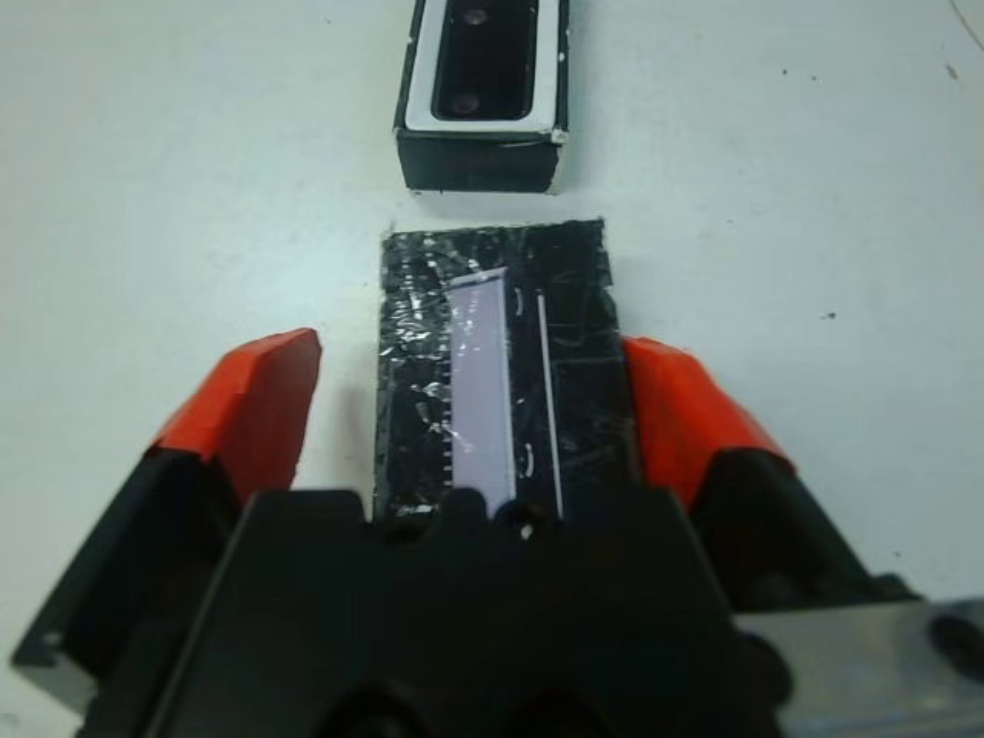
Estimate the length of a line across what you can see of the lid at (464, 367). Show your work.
Actual size: about 5.7 cm
Opposite edges: (378, 367), (623, 367)
Size in pixels = 623 - 378 = 245 px
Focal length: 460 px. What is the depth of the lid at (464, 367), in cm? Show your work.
Distance from the camera = focal length * actual size / size in pixels = 460 * 5.7 / 245 = 10.7 cm
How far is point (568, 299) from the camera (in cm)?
11.2
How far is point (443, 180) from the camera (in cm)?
15.6
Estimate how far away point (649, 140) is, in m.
0.161
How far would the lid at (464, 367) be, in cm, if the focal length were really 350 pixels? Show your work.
Distance from the camera = focal length * actual size / size in pixels = 350 * 5.7 / 245 = 8.1 cm
